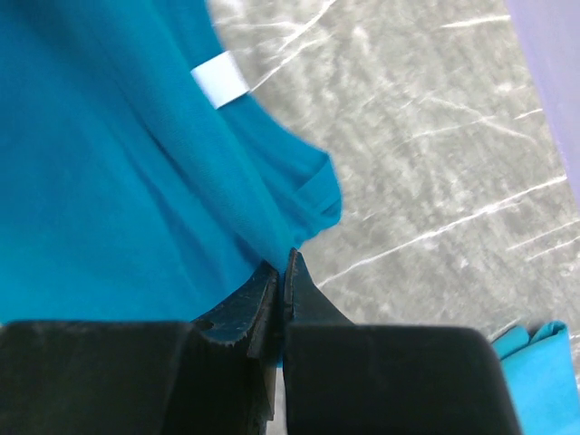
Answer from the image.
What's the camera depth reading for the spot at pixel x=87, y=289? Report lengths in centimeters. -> The distance from the camera to the spot at pixel x=87, y=289 comes out to 18.9 cm.
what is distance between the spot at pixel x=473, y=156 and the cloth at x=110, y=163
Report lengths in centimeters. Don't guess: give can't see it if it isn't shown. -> The distance separating the spot at pixel x=473, y=156 and the cloth at x=110, y=163 is roughly 25.9 cm.
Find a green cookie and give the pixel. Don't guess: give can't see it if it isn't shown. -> can't see it
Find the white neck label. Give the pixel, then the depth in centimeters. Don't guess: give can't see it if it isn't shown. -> x=219, y=79, 21.4 cm
